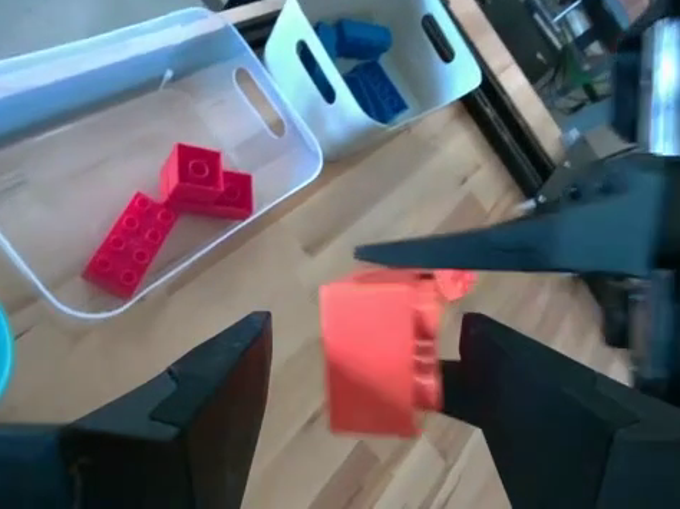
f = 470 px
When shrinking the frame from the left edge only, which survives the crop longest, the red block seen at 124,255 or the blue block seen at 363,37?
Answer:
the blue block
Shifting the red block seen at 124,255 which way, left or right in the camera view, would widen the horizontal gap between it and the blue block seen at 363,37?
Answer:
left
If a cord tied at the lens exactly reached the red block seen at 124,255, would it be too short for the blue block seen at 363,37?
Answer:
yes
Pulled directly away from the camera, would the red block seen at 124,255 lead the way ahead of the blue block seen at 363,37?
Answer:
no
